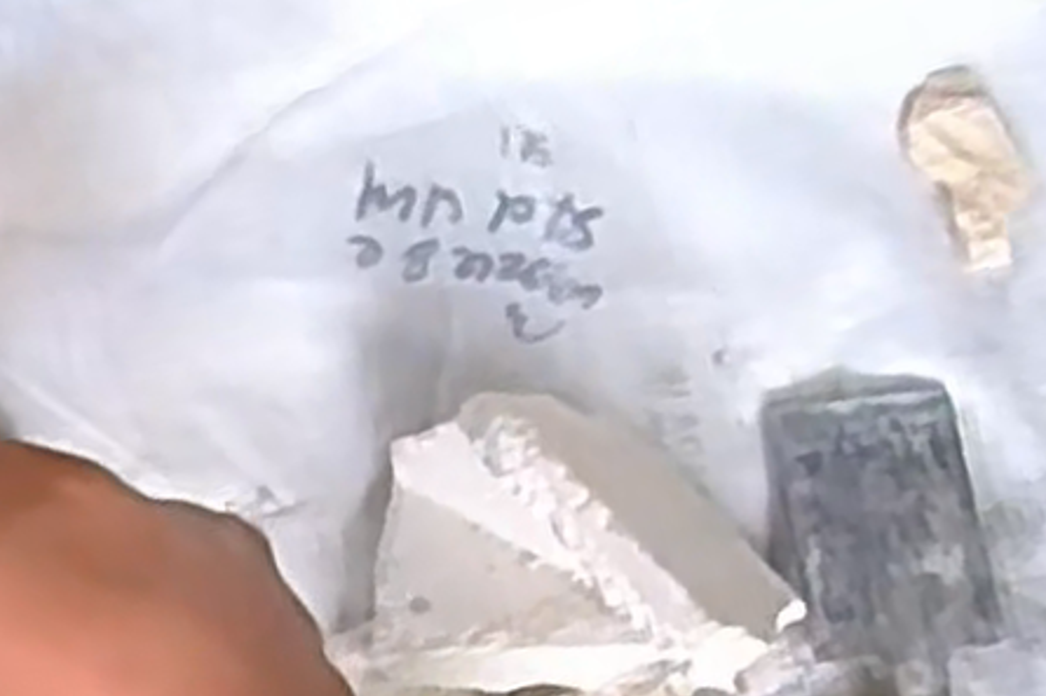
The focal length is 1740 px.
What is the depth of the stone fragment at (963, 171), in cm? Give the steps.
Endpoints: (916, 84), (1012, 263)
Actual size ≈ 7.5 cm
Size in the image = √((1012 − 916)² + (263 − 84)²) = 203 px
Distance = focal length × actual size / size in the image = 1740 × 7.5 / 203 = 64.3 cm
